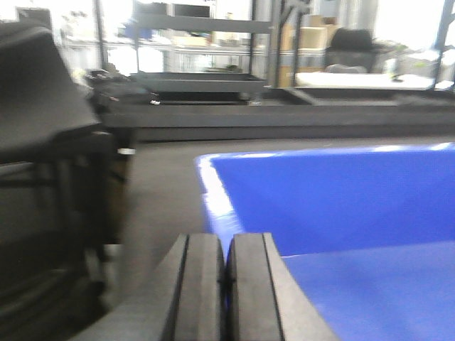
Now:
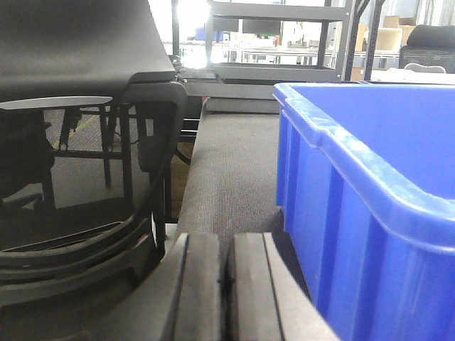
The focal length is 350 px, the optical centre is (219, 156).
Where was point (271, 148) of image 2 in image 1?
hidden
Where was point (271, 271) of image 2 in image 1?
on the gripper
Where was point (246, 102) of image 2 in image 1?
[178, 130]
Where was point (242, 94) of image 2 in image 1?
[174, 123]
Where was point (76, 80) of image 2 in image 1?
out of view
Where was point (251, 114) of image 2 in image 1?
[184, 141]
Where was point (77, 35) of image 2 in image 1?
out of view
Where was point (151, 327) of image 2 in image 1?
on the gripper
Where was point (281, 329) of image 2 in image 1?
on the gripper
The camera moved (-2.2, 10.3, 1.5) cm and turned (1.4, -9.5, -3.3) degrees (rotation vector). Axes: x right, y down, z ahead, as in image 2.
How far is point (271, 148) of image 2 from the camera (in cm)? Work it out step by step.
Same point in image 1: hidden, so can't triangulate
Estimated depth ≈ 71.6 cm
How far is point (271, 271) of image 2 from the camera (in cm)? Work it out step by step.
Same point in image 1: it moves with the camera, so can't triangulate
Estimated depth ≈ 8.6 cm
